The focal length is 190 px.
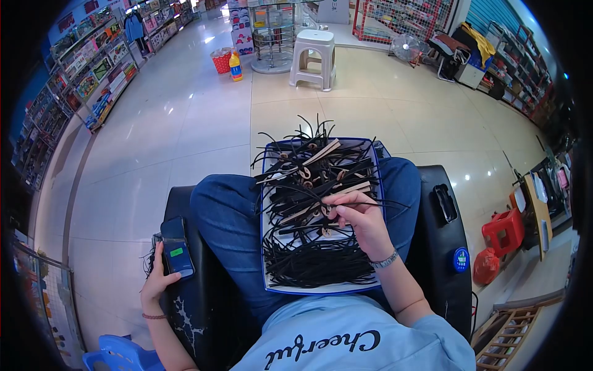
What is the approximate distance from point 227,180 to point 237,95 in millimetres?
1461

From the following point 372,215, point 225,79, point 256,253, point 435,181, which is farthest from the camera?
point 225,79

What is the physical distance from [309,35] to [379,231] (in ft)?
5.011

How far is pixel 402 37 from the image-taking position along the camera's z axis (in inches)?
62.30

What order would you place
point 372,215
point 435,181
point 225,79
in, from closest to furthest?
point 372,215
point 435,181
point 225,79

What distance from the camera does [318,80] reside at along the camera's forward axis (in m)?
1.356

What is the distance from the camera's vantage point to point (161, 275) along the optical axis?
0.317m

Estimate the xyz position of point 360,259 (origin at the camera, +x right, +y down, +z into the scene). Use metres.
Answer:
(0.153, 0.170, 0.412)

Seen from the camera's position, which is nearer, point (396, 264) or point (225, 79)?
point (396, 264)

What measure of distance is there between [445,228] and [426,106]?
5.900 feet

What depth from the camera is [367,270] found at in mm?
406

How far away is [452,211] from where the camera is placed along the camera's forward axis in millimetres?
398

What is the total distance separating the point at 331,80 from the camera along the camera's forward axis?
139.0 centimetres

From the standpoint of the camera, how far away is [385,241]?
11.17 inches

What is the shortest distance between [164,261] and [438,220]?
2.383 feet

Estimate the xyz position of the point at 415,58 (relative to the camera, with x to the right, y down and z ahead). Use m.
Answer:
(1.609, -1.750, 1.740)

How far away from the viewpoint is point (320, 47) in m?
1.115

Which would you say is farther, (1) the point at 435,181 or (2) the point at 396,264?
(1) the point at 435,181

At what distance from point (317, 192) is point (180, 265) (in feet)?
1.217

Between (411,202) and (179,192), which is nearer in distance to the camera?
(411,202)

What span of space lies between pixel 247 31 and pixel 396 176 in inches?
89.87

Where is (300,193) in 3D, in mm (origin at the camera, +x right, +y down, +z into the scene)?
(9, 12, 396)

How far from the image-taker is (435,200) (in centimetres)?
42.5
